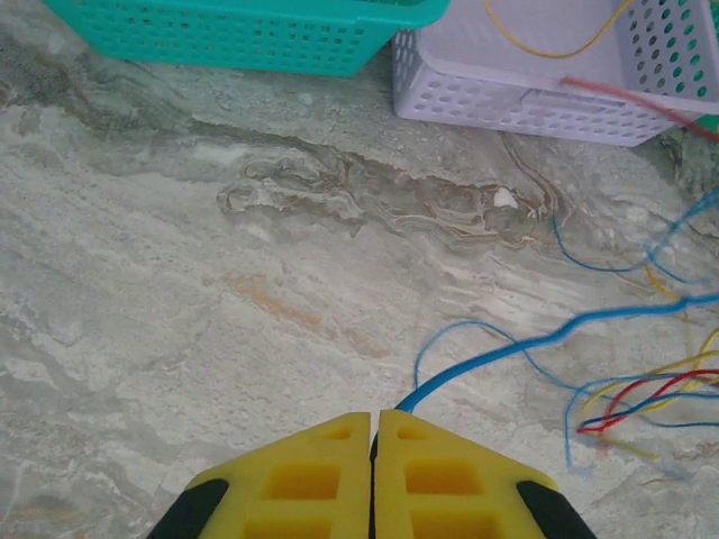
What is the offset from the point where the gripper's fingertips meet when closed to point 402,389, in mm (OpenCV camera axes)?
(25, 48, 216)

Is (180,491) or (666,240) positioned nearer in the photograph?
(180,491)

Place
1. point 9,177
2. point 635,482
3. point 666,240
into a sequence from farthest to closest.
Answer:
point 666,240, point 635,482, point 9,177

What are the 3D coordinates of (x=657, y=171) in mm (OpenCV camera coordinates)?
(276, -93, 411)

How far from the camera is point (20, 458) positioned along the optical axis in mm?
249

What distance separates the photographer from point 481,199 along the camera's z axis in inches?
14.12

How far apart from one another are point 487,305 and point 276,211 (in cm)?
17.3

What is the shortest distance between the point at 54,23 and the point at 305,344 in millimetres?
289

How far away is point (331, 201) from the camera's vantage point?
12.93 inches

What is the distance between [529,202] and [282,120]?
0.694ft

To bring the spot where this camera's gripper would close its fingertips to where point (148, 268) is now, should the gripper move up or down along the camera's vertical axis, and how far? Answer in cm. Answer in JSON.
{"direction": "up", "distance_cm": 3.6}

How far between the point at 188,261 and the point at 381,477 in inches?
10.36

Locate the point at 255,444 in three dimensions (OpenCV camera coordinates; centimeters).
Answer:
(-7.0, 11.1, 27.9)

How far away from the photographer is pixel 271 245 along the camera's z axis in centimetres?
31.0

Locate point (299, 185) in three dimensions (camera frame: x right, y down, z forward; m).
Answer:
(-0.048, -0.062, 0.325)

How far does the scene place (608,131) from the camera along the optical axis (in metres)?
0.37

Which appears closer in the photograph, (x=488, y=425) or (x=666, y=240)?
(x=488, y=425)

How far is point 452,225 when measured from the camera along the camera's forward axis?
1.139ft

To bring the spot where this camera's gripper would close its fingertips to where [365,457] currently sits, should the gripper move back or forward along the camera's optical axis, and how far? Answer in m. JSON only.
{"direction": "back", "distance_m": 0.023}

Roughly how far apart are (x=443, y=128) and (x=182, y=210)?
8.45 inches

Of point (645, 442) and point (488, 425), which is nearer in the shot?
point (488, 425)

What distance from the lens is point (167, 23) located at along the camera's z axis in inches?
10.24

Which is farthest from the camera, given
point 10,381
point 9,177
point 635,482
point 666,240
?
point 666,240

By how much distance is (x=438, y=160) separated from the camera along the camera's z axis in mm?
357

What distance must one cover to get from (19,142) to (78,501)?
0.751 feet

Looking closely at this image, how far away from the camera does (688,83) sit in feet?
1.18

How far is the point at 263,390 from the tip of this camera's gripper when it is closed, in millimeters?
211
